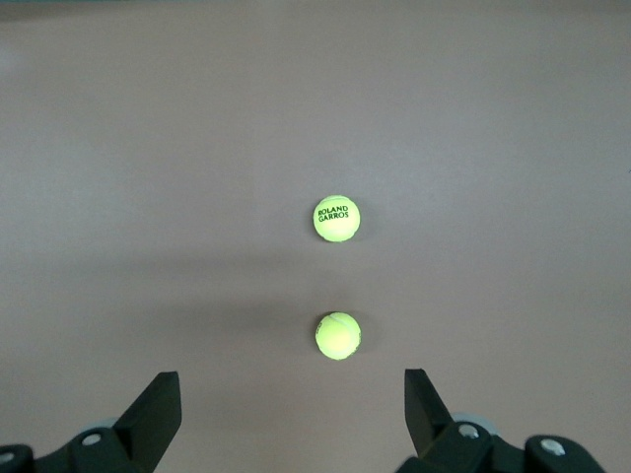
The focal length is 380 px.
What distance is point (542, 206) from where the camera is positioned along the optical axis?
23.09 inches

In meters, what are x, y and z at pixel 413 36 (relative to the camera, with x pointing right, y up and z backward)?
(0.145, 0.304, -0.572)

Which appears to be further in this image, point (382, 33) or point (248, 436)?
point (248, 436)

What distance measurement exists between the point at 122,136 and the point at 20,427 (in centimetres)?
50.5

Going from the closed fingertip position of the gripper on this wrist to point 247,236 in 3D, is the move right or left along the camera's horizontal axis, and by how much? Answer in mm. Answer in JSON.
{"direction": "left", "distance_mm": 98}

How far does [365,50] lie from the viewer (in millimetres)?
575

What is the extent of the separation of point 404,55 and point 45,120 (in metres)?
0.564

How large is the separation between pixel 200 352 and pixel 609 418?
0.665 meters

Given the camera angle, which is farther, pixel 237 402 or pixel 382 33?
pixel 237 402

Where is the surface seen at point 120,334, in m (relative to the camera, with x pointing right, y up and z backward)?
(-0.317, -0.155, -0.610)

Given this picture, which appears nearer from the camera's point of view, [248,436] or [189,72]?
[189,72]

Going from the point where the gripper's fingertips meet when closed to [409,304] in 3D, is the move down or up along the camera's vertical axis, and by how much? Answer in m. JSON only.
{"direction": "down", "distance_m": 0.046}

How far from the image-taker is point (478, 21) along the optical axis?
0.569 m

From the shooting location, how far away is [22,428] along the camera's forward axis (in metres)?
0.622

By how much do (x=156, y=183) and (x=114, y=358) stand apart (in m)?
0.290

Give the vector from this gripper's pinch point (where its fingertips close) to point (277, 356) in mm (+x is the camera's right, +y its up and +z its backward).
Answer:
(-54, -129, -446)

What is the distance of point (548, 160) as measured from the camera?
0.581 metres

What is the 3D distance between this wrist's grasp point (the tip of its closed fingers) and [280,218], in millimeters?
443

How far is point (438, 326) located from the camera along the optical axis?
0.602 metres

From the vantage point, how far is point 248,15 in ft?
1.884

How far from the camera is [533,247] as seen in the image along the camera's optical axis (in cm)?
59.1

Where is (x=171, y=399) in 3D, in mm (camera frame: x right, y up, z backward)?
(-54, -60, -141)

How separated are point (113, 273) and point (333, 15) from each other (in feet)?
1.727

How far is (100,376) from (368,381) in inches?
17.12

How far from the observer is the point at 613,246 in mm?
588
